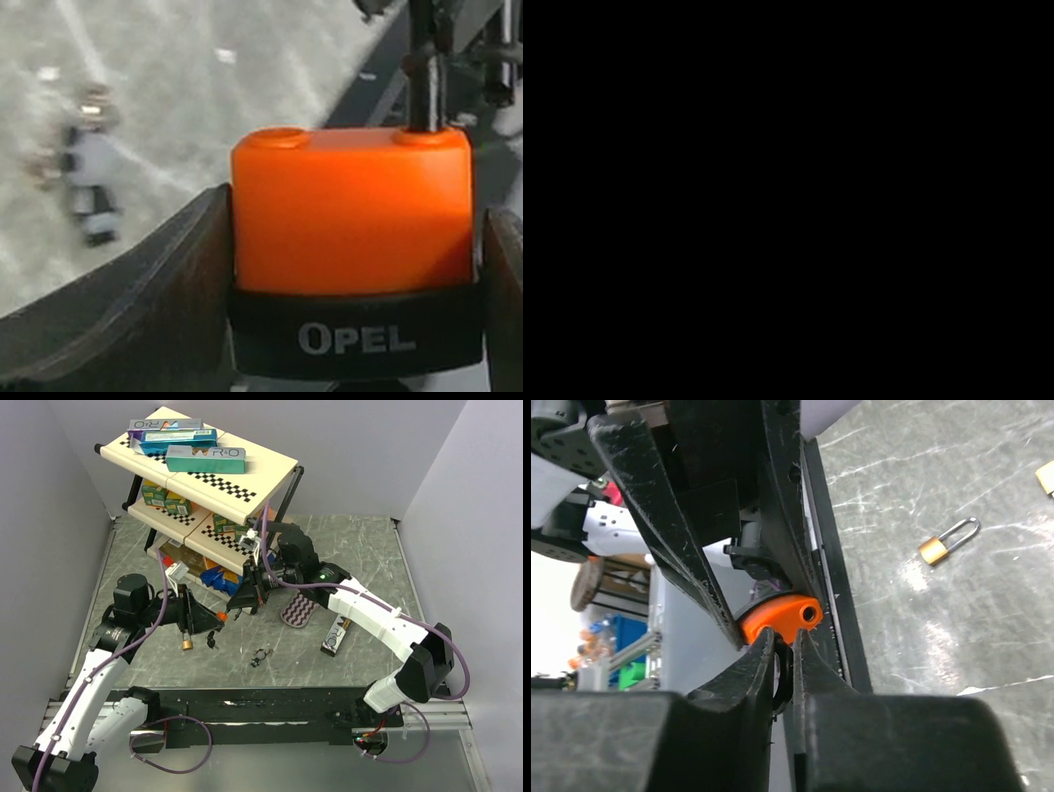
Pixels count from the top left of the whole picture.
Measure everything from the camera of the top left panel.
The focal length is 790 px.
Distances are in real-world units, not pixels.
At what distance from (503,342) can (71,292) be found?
0.058 metres

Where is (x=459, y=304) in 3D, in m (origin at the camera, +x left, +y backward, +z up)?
(-0.034, -0.133, -0.018)

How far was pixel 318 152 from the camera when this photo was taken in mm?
133

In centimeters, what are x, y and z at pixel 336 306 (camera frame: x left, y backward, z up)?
(-1.3, -13.5, -1.8)

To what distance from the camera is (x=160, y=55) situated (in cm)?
44.4

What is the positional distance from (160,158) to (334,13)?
17.5 centimetres

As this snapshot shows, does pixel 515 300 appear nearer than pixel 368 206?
Yes

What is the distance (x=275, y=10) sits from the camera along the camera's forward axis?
1.638 ft

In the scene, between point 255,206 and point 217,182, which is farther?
point 217,182

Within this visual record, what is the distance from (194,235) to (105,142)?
0.991 feet

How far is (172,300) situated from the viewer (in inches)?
4.08

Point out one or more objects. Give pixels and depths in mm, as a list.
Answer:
- shackle [437,98]: 134 mm
- orange padlock [352,199]: 132 mm

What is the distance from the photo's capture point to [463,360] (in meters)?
0.137

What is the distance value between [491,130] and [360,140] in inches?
18.93

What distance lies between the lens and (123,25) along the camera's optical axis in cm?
43.6

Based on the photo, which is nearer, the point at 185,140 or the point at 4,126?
the point at 4,126

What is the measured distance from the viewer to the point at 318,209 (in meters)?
0.134

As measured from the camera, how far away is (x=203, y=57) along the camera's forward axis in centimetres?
46.1
